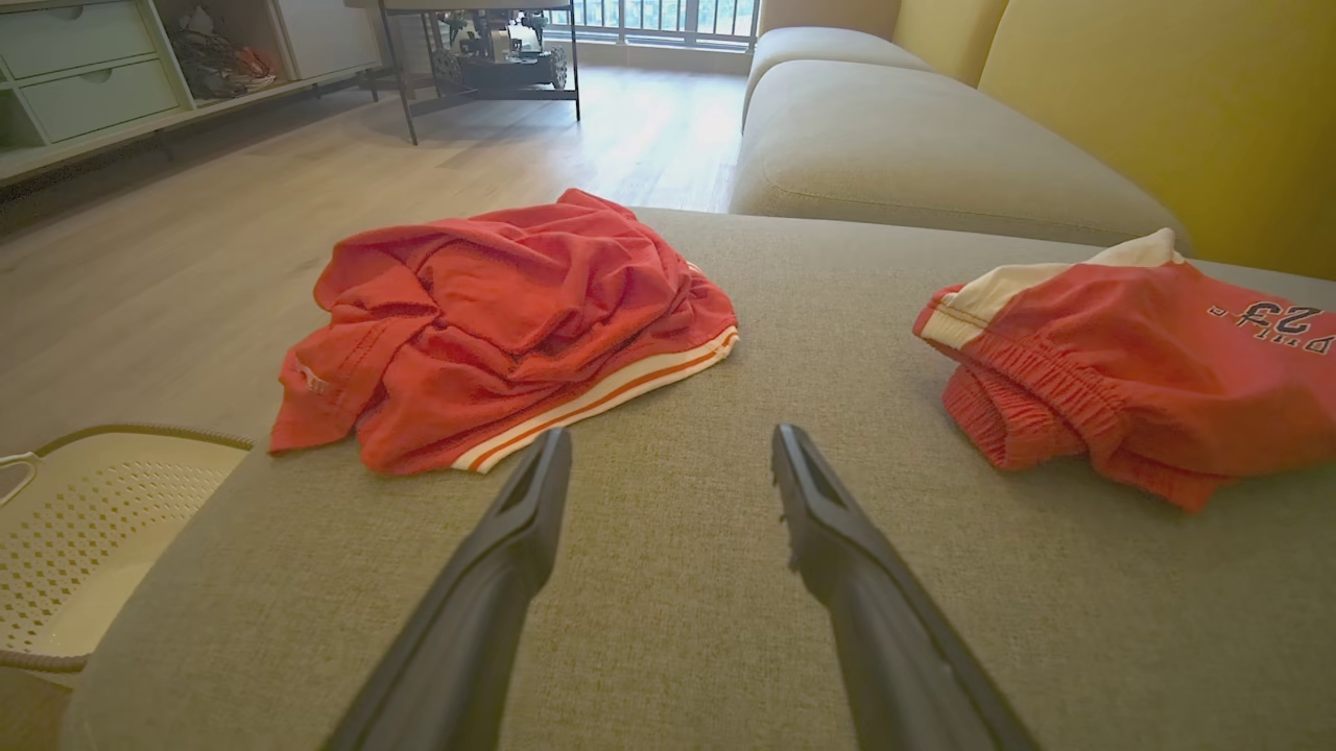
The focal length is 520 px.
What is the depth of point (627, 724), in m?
0.154
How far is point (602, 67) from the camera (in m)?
2.953
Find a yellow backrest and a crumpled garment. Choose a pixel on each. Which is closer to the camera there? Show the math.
Yellow backrest: pixel (1168, 93), depth ≈ 66.6 cm
Crumpled garment: pixel (501, 303), depth ≈ 25.1 cm
Depths: 25.1 < 66.6
Closer to the camera: crumpled garment
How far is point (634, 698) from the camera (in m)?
0.158
